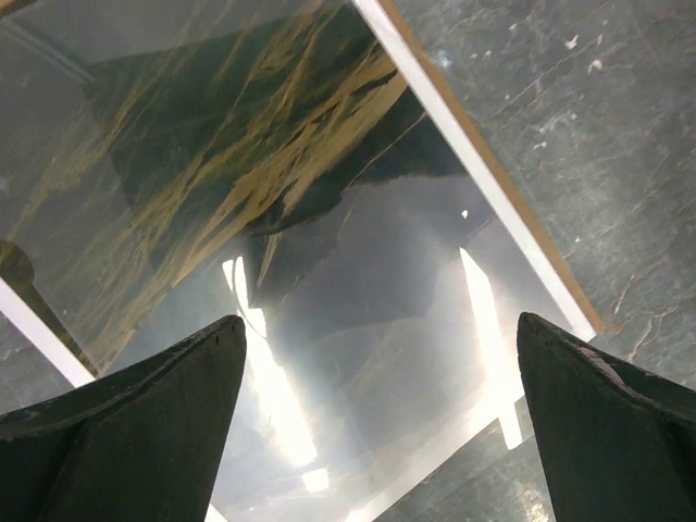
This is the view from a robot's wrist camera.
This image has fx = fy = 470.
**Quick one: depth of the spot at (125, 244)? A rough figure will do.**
Looks like 0.30 m.

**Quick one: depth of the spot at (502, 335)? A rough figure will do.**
Looks like 0.33 m.

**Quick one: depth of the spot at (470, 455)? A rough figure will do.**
Looks like 0.34 m.

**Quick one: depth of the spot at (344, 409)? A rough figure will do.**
Looks like 0.32 m.

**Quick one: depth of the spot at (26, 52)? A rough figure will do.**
Looks like 0.29 m.

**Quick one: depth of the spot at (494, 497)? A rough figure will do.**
Looks like 0.35 m.

